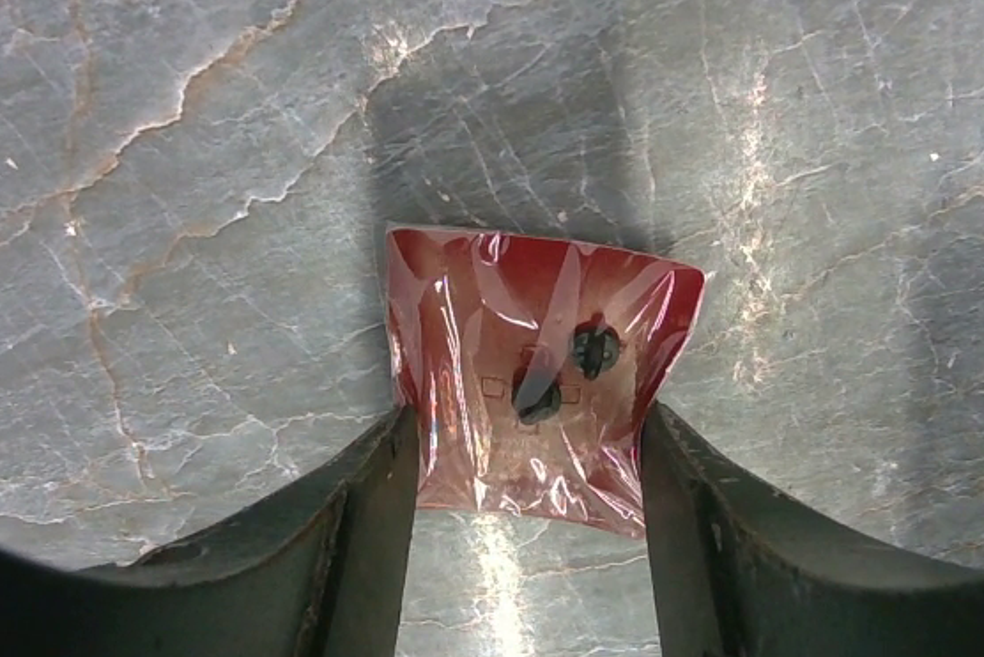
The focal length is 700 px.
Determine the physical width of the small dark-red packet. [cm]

~5.5 centimetres.

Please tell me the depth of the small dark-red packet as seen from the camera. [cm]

~14.0 centimetres.

